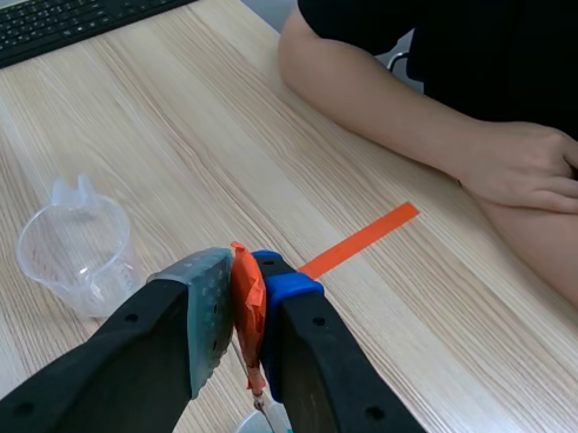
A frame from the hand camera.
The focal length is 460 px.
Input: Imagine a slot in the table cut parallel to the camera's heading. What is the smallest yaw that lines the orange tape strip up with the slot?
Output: roughly 56 deg
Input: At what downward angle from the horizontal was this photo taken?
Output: roughly 54 deg
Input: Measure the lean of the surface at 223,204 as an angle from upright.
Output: roughly 90 deg
